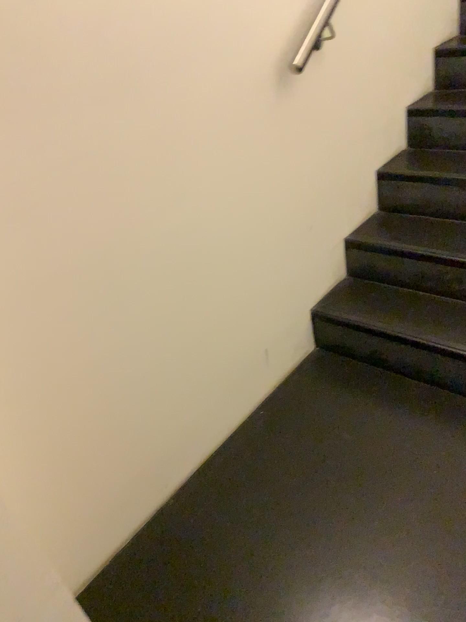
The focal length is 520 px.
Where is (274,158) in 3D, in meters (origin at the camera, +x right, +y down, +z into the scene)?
(0.13, -0.44, 1.57)

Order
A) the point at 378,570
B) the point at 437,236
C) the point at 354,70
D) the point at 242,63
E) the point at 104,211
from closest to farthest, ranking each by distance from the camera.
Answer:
the point at 104,211
the point at 378,570
the point at 242,63
the point at 354,70
the point at 437,236

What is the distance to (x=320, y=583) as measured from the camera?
1.26 metres

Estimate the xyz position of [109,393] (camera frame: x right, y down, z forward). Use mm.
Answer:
(-307, 223, 1293)

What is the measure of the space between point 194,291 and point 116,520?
66 centimetres

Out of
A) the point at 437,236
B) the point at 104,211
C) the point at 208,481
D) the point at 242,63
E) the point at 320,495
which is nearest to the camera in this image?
the point at 104,211

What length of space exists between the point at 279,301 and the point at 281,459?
0.52 meters

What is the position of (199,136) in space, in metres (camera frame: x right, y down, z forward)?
(-0.08, -0.43, 1.32)

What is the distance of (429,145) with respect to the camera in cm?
211

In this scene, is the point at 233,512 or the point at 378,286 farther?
the point at 378,286

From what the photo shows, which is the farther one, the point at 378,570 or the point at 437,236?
the point at 437,236

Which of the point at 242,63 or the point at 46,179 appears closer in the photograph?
the point at 46,179

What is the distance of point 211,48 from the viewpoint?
50.2 inches

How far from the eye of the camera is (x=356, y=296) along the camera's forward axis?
196 centimetres

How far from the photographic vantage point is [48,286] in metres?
1.10

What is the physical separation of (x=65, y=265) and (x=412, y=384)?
1.22 m

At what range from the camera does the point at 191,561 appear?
54.0 inches

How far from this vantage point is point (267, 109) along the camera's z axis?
149 centimetres

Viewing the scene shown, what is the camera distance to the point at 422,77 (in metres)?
2.19

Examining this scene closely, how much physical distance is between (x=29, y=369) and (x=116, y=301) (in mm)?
254

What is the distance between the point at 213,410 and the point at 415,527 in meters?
0.65

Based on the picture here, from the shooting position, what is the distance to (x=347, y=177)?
192cm

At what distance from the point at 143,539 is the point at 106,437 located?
36 cm
